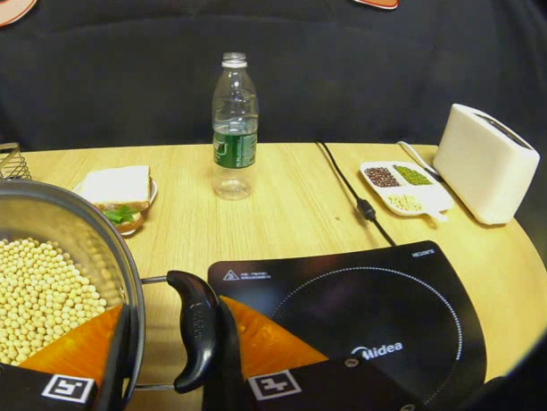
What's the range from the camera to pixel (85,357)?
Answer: 7.5 cm
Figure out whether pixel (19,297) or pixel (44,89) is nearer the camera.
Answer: pixel (19,297)
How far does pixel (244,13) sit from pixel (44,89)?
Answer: 49.2 cm
